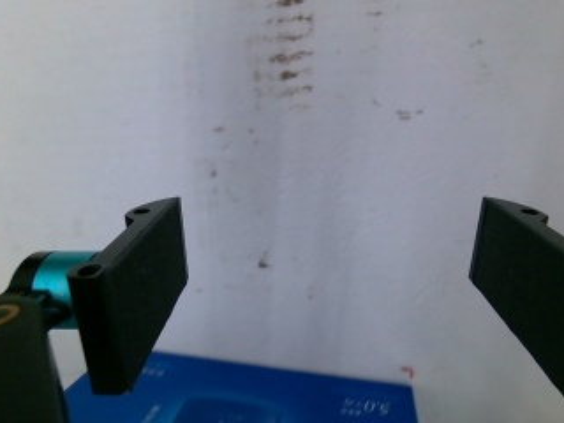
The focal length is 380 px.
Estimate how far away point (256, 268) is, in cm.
28.9
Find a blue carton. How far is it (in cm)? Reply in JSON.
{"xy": [191, 390], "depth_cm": 27.4}
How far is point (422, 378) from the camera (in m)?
0.288
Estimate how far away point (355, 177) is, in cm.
26.2
